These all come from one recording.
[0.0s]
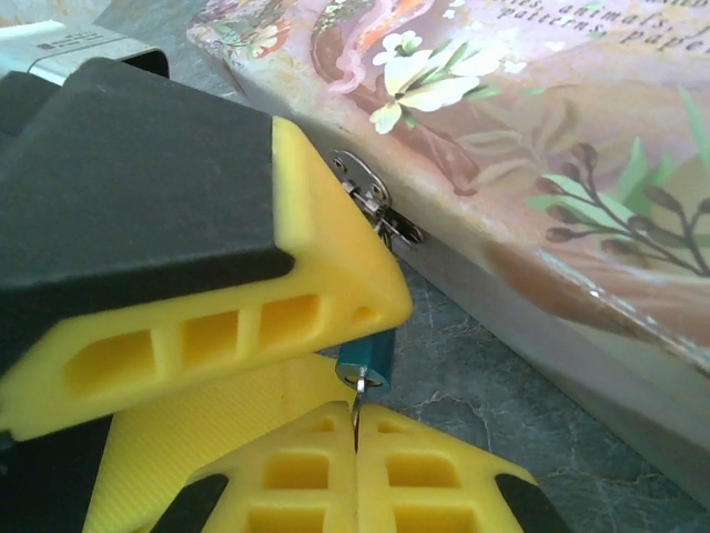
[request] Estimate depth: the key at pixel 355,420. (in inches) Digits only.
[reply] 3.3
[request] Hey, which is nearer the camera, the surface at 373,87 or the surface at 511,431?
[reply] surface at 373,87
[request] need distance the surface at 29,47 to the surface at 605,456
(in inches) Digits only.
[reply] 7.3
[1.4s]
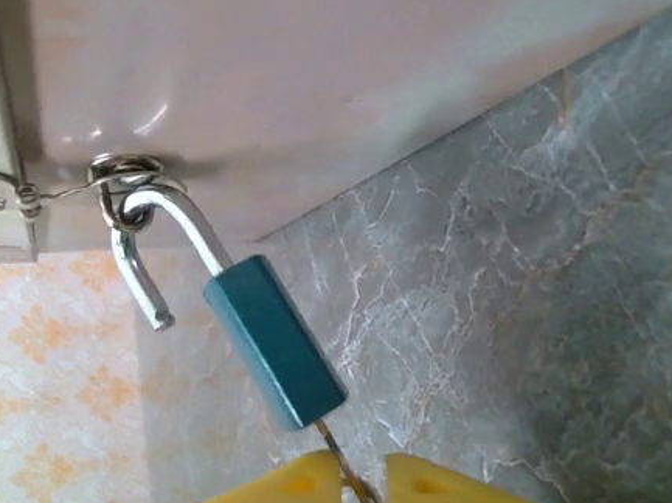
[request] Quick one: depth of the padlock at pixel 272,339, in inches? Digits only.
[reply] 3.4
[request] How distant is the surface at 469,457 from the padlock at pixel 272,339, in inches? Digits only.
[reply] 1.9
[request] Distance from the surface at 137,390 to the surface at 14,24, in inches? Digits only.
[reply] 26.4
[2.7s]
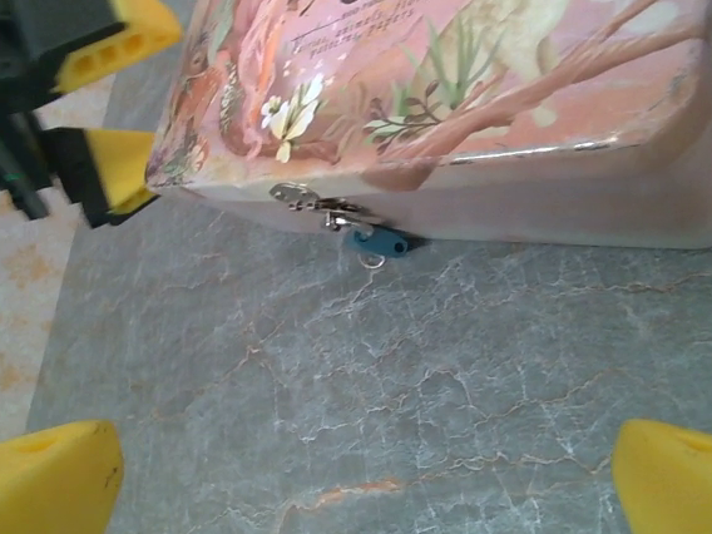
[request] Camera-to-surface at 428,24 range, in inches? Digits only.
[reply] 5.2
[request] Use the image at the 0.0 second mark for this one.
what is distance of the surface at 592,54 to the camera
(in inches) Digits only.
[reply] 3.3
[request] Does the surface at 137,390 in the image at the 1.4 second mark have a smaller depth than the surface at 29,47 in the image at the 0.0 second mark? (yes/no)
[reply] no
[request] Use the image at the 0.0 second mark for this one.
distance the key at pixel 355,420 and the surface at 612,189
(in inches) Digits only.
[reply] 2.4
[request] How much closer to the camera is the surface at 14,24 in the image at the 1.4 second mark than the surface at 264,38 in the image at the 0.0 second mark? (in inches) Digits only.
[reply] 3.0
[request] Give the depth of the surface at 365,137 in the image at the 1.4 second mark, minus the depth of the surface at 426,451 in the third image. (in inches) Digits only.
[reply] -3.6
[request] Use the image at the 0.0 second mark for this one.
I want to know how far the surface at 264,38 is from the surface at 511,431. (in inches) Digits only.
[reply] 5.8
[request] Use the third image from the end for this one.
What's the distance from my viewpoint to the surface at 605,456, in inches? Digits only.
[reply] 4.7
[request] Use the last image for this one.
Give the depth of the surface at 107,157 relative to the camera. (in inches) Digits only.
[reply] 11.8
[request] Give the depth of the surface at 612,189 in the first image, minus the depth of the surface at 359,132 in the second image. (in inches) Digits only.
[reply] -1.4
